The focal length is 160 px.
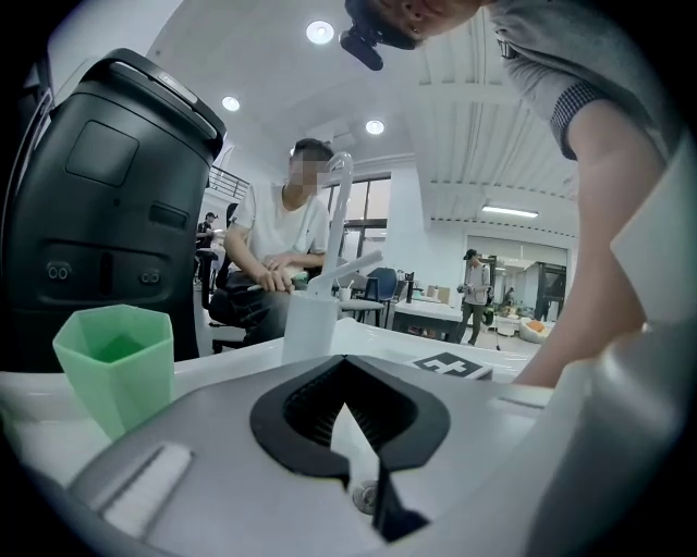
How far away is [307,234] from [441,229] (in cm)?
458.5

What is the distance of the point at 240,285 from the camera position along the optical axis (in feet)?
1.678

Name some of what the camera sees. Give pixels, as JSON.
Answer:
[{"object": "green cup", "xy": [114, 364]}]

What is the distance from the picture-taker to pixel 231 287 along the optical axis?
0.527 m

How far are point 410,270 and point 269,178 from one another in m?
5.998

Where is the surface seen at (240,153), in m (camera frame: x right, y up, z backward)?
(-3.458, 4.092, -4.118)

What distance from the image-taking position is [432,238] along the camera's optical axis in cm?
423.1

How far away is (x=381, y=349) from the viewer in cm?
29.9

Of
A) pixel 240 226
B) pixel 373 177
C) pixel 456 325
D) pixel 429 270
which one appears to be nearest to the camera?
pixel 240 226

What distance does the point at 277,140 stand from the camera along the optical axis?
13.937ft

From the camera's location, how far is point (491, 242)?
3.683 m

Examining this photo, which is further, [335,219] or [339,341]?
[339,341]

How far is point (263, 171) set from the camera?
5072 millimetres

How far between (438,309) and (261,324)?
1.047m

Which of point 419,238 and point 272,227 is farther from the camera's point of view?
point 419,238

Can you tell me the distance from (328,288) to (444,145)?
2.722m

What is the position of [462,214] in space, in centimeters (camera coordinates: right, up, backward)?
(301.0, 161.6, -356.0)

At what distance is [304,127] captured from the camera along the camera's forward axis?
3.737 metres
